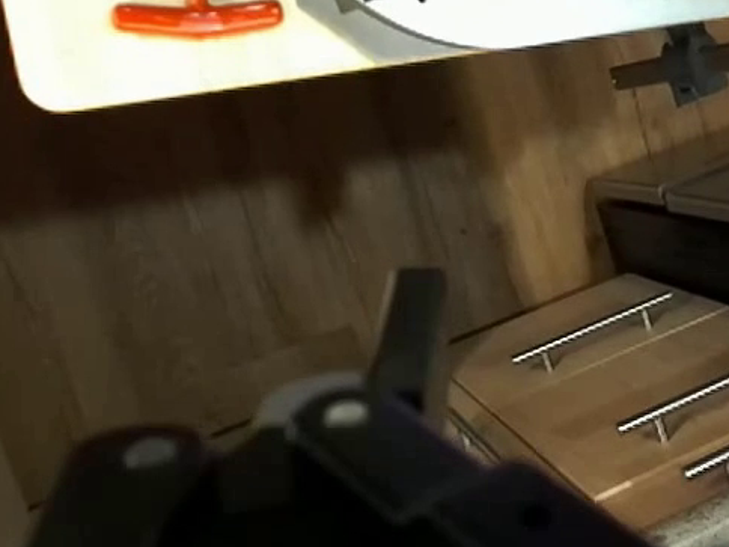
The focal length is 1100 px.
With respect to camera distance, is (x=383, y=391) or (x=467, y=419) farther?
(x=467, y=419)

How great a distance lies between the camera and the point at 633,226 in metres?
1.45

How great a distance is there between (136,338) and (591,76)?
28.07 inches

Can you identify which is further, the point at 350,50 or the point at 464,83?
the point at 464,83

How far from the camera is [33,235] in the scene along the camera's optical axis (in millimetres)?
1439

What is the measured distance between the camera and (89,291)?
146.2cm

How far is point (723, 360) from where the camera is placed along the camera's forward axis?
3.375 feet

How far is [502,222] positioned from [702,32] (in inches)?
34.97

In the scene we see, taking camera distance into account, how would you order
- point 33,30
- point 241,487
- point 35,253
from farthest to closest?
point 35,253
point 33,30
point 241,487

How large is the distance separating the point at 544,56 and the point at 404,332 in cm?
145.3

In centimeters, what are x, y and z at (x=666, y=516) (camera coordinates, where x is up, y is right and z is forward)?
(-16.8, 20.8, 75.2)

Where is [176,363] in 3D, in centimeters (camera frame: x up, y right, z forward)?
(-11.4, -23.5, 149.6)

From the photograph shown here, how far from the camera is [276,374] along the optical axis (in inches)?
60.03

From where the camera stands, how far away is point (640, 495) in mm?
831

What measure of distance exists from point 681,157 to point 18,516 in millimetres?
990

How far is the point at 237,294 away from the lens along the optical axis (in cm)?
150.1

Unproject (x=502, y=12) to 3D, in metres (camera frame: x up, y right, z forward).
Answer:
(0.138, 0.073, 0.573)

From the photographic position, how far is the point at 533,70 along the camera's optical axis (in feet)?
5.03

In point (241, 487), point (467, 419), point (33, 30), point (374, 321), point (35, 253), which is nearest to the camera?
point (241, 487)

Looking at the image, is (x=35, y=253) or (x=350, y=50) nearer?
(x=350, y=50)

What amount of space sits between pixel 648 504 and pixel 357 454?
733mm

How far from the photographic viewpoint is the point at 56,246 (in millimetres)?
1447

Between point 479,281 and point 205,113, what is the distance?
436mm
